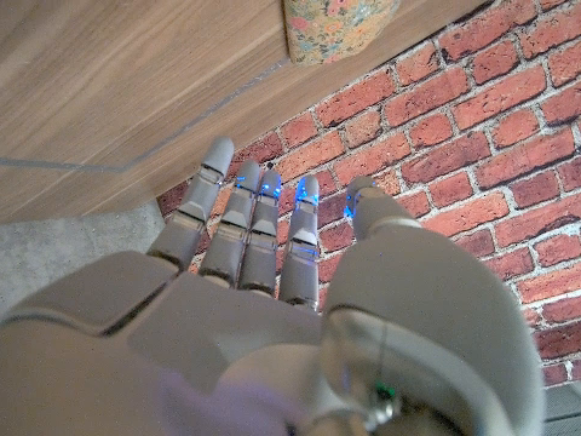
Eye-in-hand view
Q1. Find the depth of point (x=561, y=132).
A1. Roughly 59.6 cm

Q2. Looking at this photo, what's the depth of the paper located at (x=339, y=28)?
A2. Roughly 32.9 cm

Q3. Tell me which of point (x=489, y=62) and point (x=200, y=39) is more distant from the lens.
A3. Point (x=489, y=62)

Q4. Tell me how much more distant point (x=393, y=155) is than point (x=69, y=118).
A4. Roughly 33.5 cm

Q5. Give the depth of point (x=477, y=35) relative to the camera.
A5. Roughly 60.7 cm

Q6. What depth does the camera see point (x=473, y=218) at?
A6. Roughly 64.2 cm

